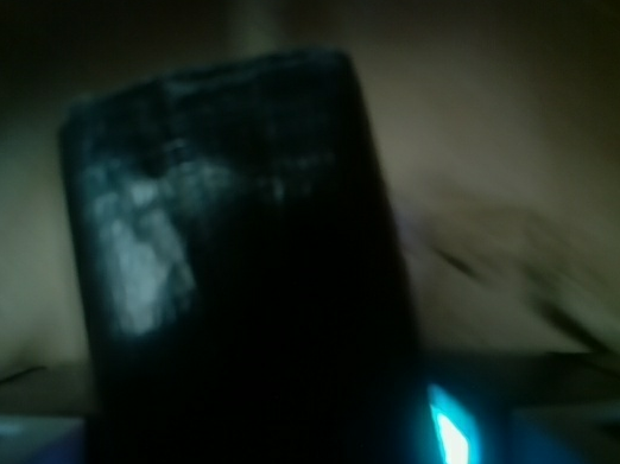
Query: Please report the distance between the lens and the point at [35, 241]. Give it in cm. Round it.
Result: The point at [35, 241] sits 7 centimetres from the camera.
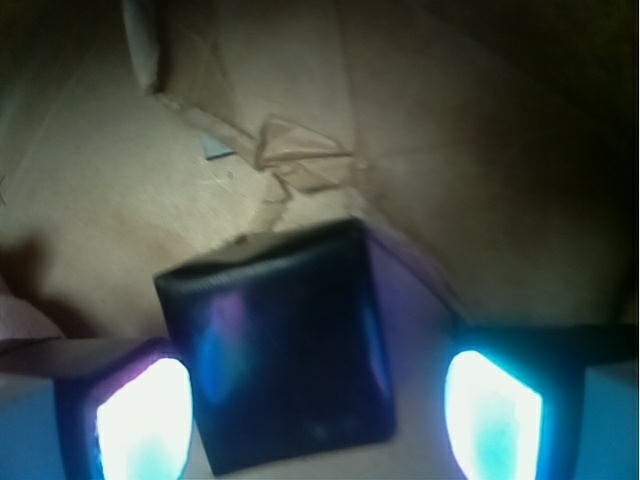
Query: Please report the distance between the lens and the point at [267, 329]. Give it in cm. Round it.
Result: The point at [267, 329] sits 6 centimetres from the camera.
